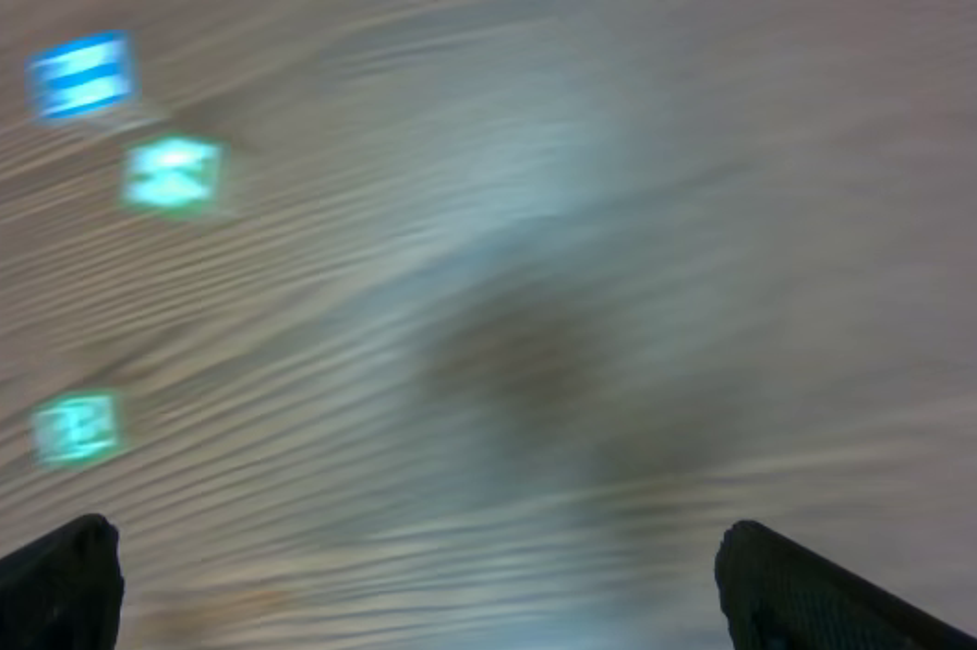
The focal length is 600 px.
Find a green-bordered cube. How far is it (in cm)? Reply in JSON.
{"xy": [78, 418], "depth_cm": 26.3}
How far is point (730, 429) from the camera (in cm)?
25.1
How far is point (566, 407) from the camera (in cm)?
26.1
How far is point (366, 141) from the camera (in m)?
0.264
